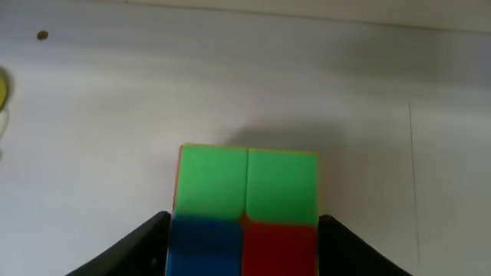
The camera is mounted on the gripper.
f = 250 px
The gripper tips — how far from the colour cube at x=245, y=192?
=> It measures 1.4cm.
